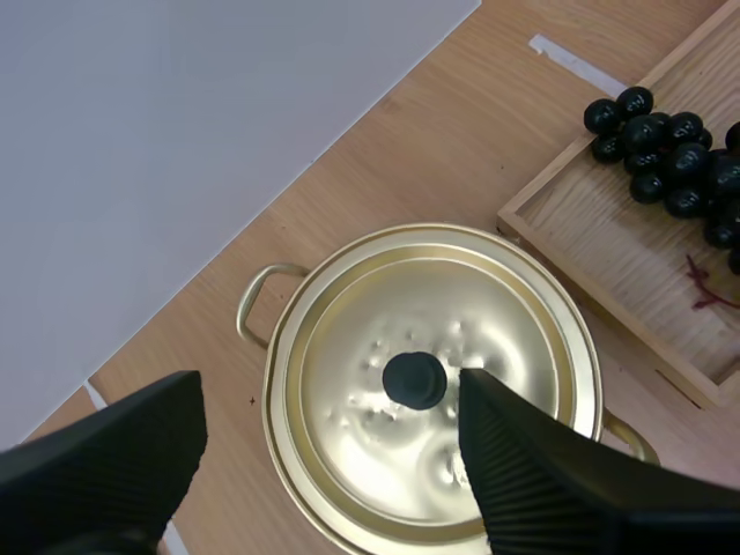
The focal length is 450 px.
Q: Next, the distance between point x=497, y=436 and point x=705, y=431. I need it in centimeters. Leave out the unit.
A: 23.2
Q: Say which is nearer to the lens: point x=497, y=436 or point x=705, y=431.
A: point x=497, y=436
Q: From the camera, how far is point x=146, y=396, in centimeters? Leave out the unit.
A: 9.1
Q: Find the distance between point x=2, y=397 and the camera. I need it in centimeters. Leave out the unit.
A: 32.8
Q: Let me know the depth of point x=333, y=345. I need it in centimeters. Leave out the unit.
A: 24.7
Q: From the viewpoint of this shot, is point x=532, y=449 under 3 centimetres away? True or false?
A: False.
Q: Report the depth value at point x=421, y=185. I need it in centimeters. Leave out the unit.
A: 33.7
